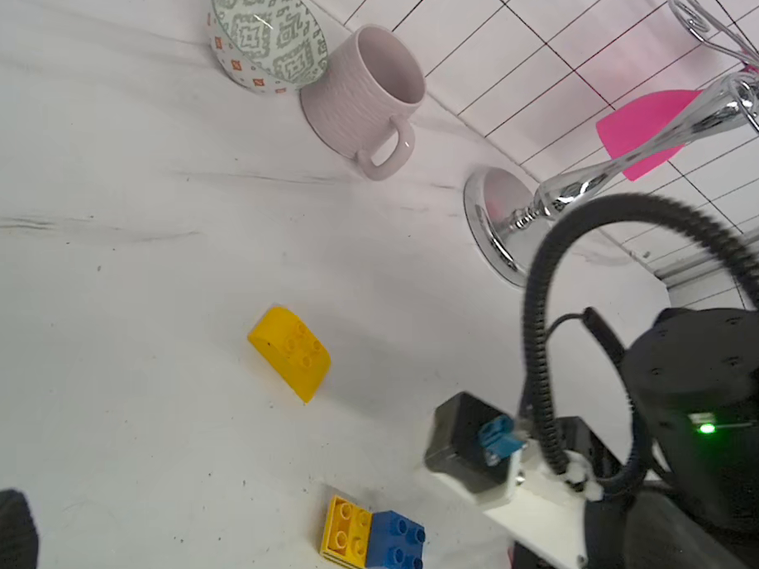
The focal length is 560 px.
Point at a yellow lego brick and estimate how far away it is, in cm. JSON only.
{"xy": [283, 338], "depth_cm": 39.9}
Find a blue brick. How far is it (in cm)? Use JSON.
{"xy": [398, 535], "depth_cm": 36.3}
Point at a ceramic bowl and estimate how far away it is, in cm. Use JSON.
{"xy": [266, 35], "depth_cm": 52.8}
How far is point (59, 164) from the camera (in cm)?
36.9
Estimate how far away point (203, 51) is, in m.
0.498
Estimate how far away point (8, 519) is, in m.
0.082
